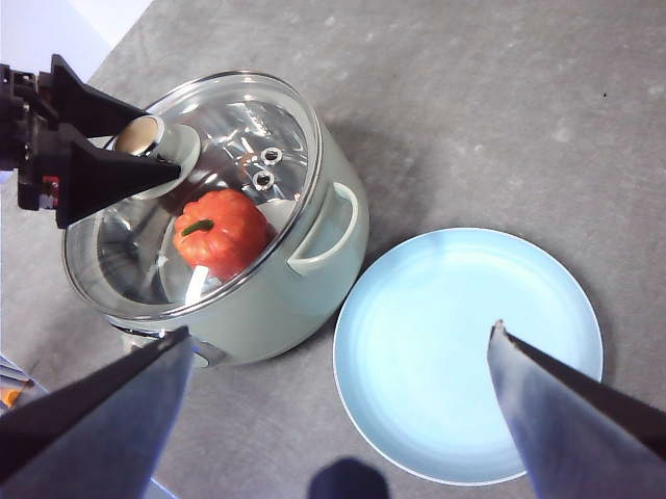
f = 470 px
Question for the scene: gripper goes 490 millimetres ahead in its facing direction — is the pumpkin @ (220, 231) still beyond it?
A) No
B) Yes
A) No
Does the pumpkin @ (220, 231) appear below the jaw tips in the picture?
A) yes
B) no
B) no
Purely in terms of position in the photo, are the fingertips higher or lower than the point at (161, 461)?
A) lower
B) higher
B) higher
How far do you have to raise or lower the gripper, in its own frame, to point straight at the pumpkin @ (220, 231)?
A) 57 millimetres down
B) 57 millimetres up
A) 57 millimetres down
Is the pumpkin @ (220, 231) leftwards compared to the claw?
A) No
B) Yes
B) Yes
